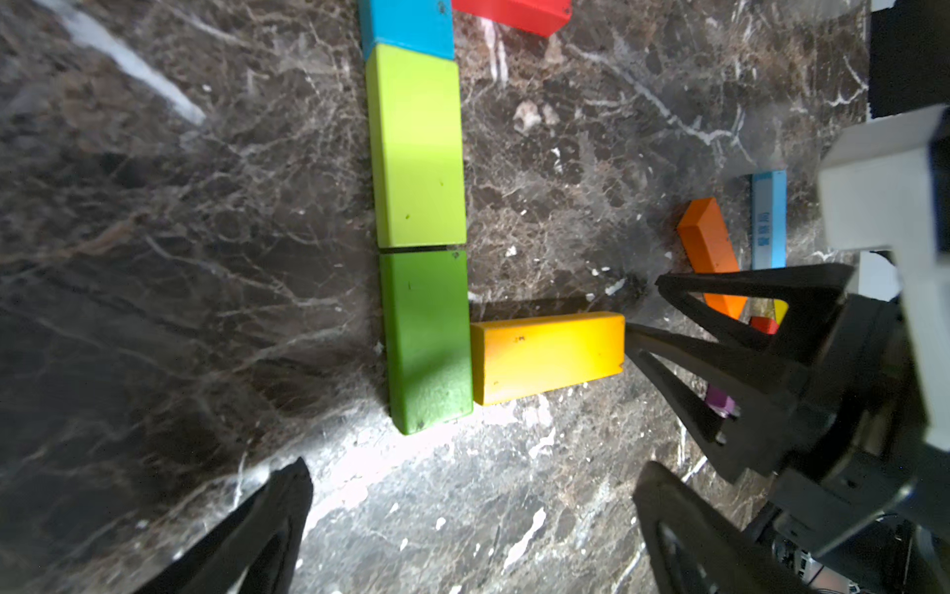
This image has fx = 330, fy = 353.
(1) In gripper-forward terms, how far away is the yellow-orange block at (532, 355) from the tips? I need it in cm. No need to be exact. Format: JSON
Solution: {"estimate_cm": 5}
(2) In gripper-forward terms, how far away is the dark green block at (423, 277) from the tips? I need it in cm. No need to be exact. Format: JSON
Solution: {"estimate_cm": 4}
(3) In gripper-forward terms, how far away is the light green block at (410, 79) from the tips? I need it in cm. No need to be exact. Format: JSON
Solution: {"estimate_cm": 7}
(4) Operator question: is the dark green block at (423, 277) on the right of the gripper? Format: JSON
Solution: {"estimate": false}
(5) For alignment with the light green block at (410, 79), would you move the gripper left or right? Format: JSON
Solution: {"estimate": "left"}
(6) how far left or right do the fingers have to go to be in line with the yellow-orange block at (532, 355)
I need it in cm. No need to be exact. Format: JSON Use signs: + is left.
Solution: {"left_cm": -3}
